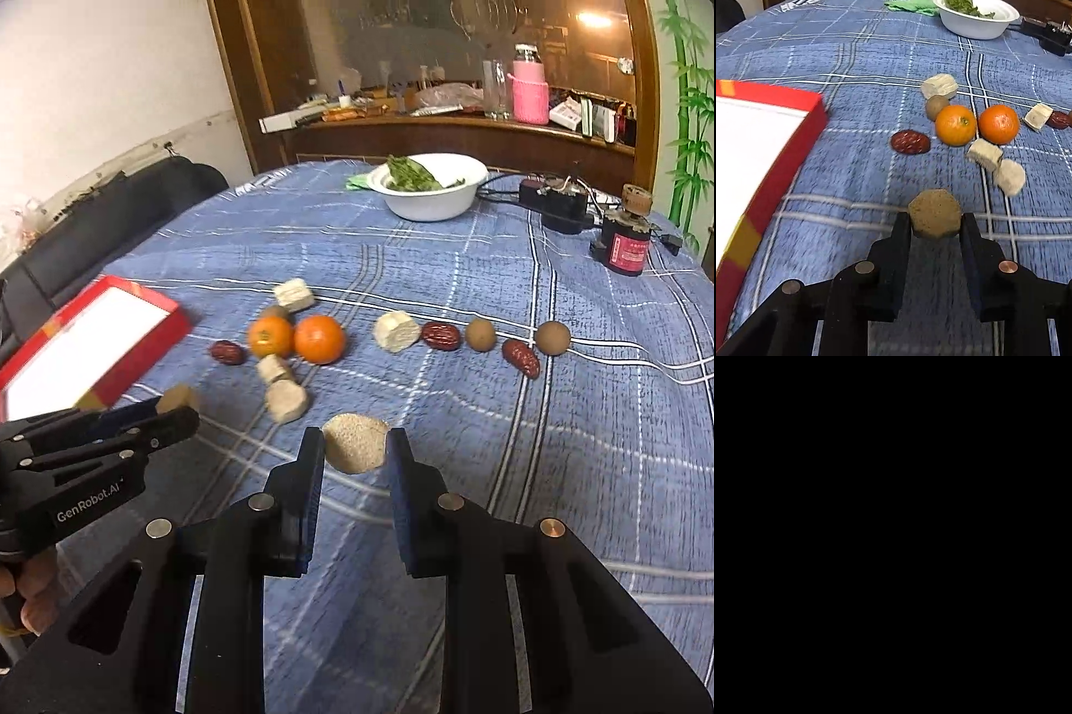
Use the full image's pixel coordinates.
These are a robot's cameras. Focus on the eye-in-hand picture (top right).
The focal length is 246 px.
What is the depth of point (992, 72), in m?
0.286
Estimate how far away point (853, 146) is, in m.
0.185
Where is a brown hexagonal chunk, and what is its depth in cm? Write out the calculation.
Position in the image: (934, 208)
Opposite edges: (908, 214), (962, 214)
Span in pixels = 962 - 908 = 54 px
True span: about 2.6 cm
Distance from the camera = focal length * true span / span in pixels = 246 * 2.6 / 54 = 11.8 cm
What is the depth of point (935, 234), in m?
0.112
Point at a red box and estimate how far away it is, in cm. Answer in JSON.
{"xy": [786, 163], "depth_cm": 14.4}
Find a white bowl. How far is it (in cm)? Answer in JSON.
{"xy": [976, 25], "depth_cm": 33.5}
